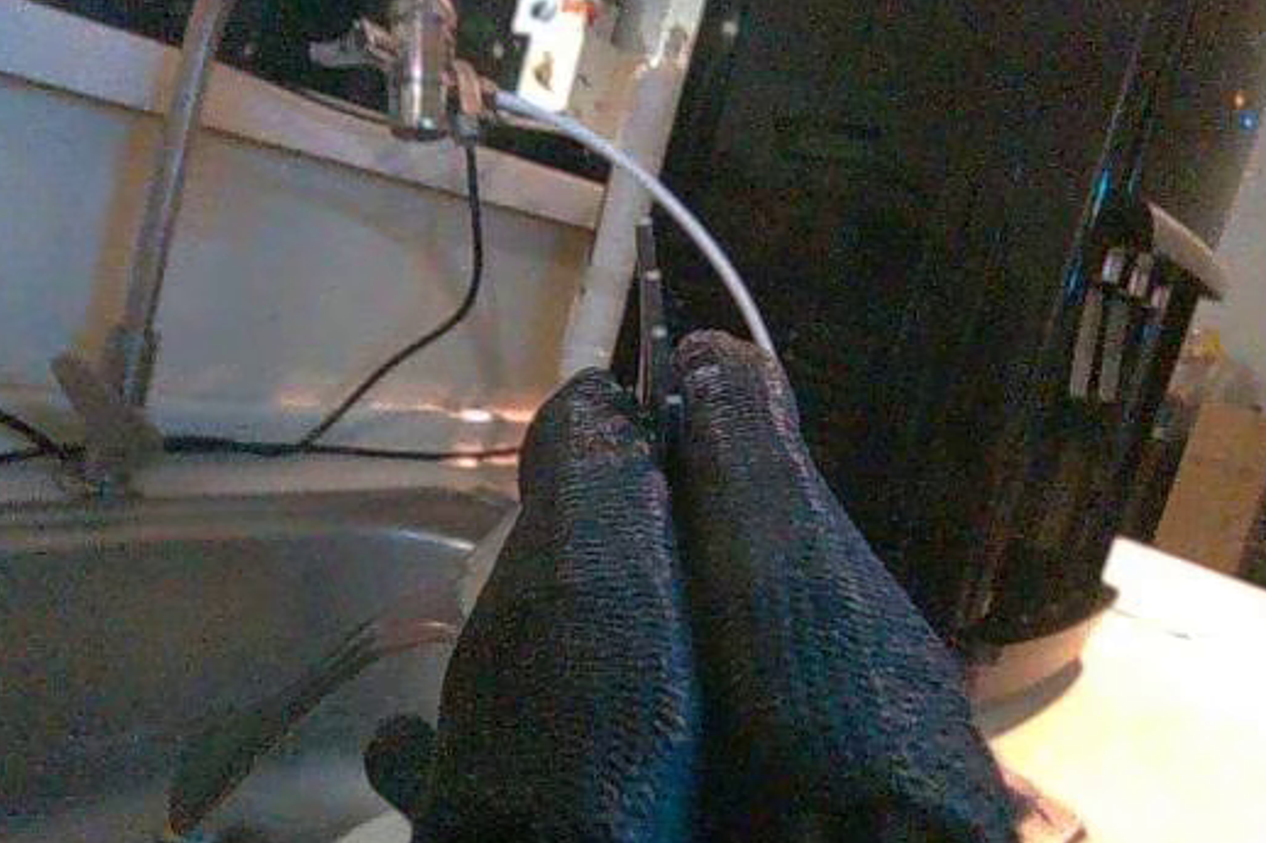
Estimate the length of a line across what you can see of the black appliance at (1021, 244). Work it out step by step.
True span ~ 37.0 cm
Endpoints: (667, 154), (1214, 293)
Span in pixels = sqrt((1214 - 667)**2 + (293 - 154)**2) = 564 px
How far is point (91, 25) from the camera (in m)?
0.48
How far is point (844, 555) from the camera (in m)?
0.07
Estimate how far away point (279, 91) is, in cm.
56.1
